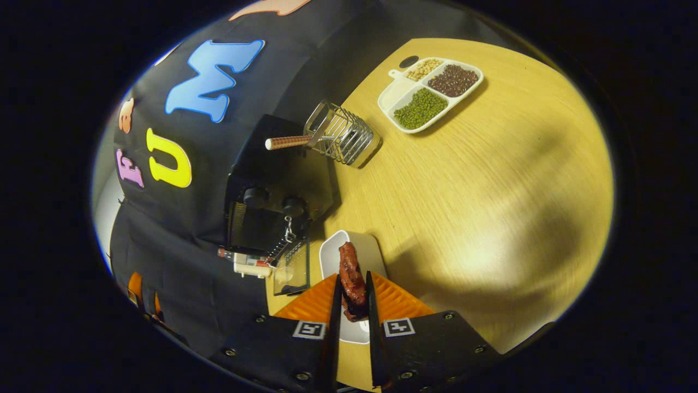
In this image, is the food at (351, 278) over 0.072 meters away from the camera?
Answer:
yes
Quick one: how much further out is the point at (242, 207) than the wood-grain table at (491, 191)? A rough figure will do.
Answer:
0.15 meters
Straight-line distance, the point at (356, 135) to the wood-grain table at (491, 191)? A rough figure will do.
Answer:
0.21 meters
How far would I have to move to get from the point at (248, 106) to the food at (351, 278) in a straight line? A rough figure will do.
Answer:
0.56 meters
Measure the point at (323, 167) to the point at (242, 207), straight line. A rough figure will do.
Answer:
0.17 meters
What depth would a depth sensor at the camera report for the point at (248, 106)? A rough figure will do.
Answer:
0.39 meters
Which sits closer to the camera, the point at (323, 167) or the point at (415, 97), in this frame?
Answer:
the point at (415, 97)
